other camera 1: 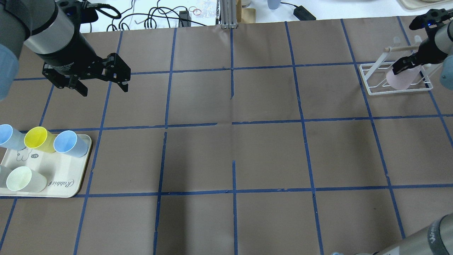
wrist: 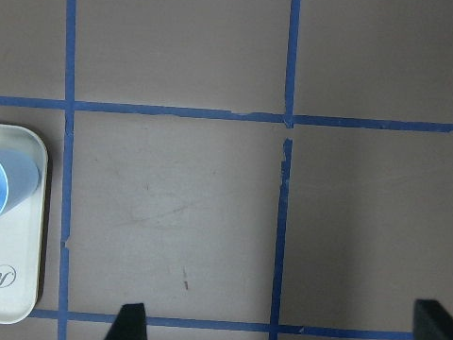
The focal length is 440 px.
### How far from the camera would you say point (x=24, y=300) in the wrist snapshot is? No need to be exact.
roughly 510 mm

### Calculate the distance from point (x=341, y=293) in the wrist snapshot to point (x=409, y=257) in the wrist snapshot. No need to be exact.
roughly 86 mm

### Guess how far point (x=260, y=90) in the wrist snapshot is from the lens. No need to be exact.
roughly 469 mm

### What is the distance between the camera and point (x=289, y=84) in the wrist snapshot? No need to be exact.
roughly 467 mm

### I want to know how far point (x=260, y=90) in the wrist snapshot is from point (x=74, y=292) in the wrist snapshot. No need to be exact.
roughly 310 mm

